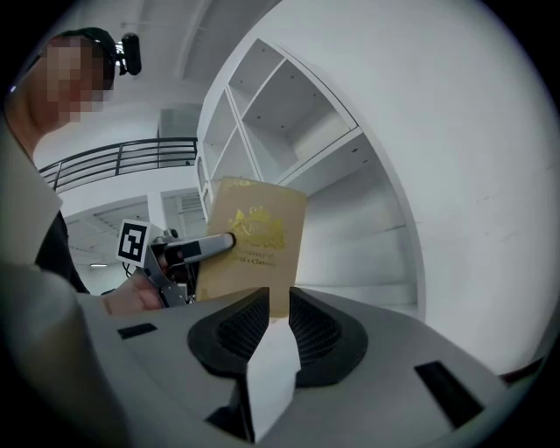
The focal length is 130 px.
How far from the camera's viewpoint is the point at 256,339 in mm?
87

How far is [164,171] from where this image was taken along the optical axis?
66.02 inches

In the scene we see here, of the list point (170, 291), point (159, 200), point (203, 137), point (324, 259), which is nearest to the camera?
point (170, 291)

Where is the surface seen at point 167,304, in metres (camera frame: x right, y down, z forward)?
(-0.171, 0.126, 0.145)

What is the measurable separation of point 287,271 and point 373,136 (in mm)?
267

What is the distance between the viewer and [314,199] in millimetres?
575

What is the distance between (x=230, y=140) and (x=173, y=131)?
4026mm

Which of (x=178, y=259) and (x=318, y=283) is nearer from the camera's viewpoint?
(x=178, y=259)

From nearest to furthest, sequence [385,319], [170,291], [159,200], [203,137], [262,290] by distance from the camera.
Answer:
[385,319], [262,290], [170,291], [203,137], [159,200]

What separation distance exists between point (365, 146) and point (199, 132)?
2.787m

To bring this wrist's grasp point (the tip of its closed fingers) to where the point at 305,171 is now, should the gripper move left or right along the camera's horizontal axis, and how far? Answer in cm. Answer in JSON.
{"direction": "right", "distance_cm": 6.5}

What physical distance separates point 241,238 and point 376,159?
18.47 inches

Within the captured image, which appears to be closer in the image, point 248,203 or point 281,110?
point 248,203

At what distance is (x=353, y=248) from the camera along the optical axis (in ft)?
1.590

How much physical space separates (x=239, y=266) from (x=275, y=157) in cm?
40.3

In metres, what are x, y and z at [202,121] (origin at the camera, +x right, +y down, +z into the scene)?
(-1.312, -1.726, 1.729)

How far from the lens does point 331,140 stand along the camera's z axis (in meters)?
0.218

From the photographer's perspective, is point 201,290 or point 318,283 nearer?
point 201,290

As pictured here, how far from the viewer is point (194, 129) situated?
9.632 ft

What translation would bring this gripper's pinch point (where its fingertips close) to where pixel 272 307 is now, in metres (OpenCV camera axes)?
(-0.005, 0.084, 0.085)

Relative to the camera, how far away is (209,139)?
0.744 m

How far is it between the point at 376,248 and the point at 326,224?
0.224m

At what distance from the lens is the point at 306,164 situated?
0.879ft

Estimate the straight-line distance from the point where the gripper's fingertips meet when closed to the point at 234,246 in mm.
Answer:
111

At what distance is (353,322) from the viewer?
53 millimetres

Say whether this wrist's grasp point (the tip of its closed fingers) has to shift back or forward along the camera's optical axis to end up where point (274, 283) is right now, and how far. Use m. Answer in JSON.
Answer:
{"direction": "forward", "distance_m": 0.092}

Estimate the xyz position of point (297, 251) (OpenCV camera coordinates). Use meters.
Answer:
(0.029, 0.048, 0.215)
